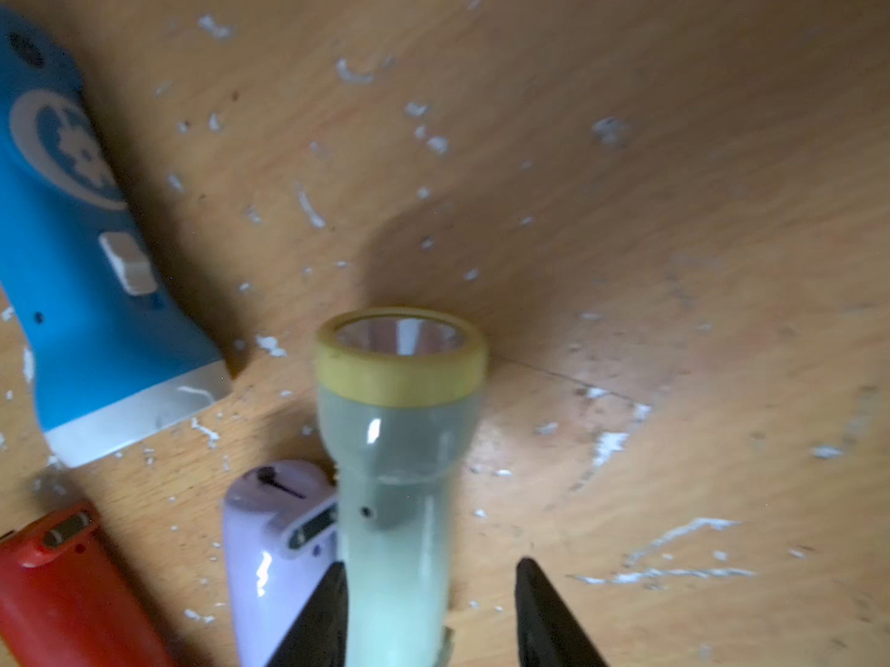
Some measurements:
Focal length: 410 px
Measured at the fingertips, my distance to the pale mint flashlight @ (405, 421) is 0.037 m.
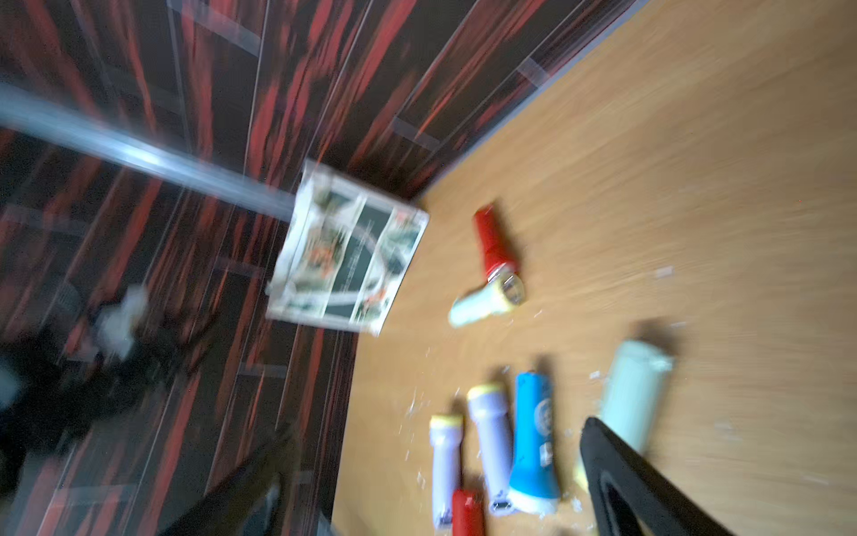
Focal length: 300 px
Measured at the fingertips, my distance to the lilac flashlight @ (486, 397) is 0.290 m.
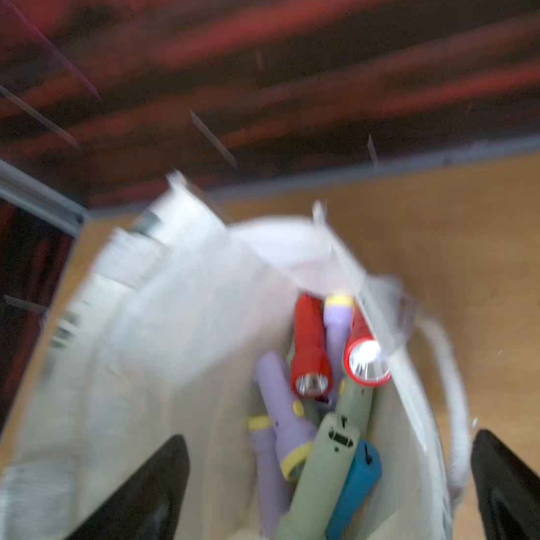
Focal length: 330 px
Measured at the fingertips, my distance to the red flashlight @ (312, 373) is 0.261 m.
